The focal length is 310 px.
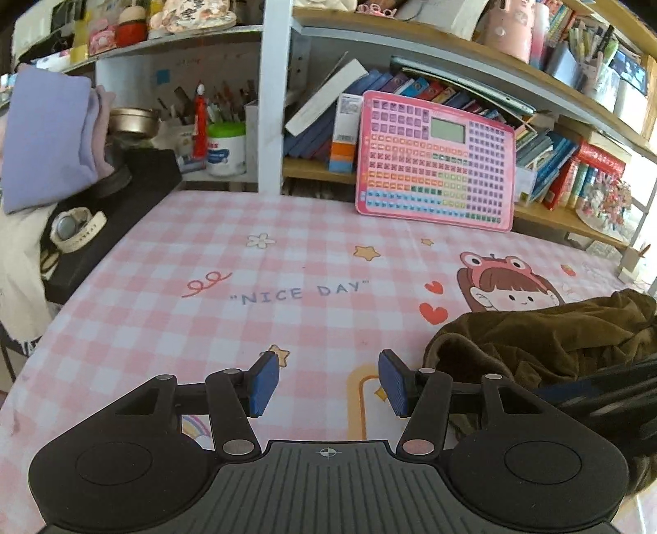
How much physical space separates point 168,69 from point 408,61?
0.603 m

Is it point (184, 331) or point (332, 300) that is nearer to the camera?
point (184, 331)

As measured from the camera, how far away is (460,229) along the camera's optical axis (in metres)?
0.487

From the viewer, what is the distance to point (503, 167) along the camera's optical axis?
1.559 ft

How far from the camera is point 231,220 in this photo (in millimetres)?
424

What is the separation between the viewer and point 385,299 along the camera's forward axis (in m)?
0.327

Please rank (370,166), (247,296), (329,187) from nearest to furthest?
(247,296)
(370,166)
(329,187)

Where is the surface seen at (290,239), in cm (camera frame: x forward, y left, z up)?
(40.0, 5.1, 6.0)

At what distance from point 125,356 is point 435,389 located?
0.259 metres

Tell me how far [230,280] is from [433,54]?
0.539 m

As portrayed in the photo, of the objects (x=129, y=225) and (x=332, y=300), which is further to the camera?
(x=129, y=225)

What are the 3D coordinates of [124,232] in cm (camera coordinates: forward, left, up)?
(36.7, 29.4, 7.5)

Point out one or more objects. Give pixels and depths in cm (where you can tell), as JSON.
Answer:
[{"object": "black stand", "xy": [136, 185], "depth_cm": 39.8}, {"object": "pink toy keyboard tablet", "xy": [435, 160], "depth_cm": 46.2}, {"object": "crumpled olive-brown garment", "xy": [546, 341]}, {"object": "pink checked tablecloth", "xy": [230, 296], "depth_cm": 30.5}, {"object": "pen jar", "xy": [226, 148], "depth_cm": 50.8}, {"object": "bookshelf", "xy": [452, 58], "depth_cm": 43.5}]

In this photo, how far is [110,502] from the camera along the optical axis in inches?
1.43

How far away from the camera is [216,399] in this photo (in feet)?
0.260

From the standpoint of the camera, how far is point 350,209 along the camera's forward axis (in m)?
0.487

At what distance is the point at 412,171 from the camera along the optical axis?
463mm

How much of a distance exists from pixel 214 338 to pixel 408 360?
0.176 m
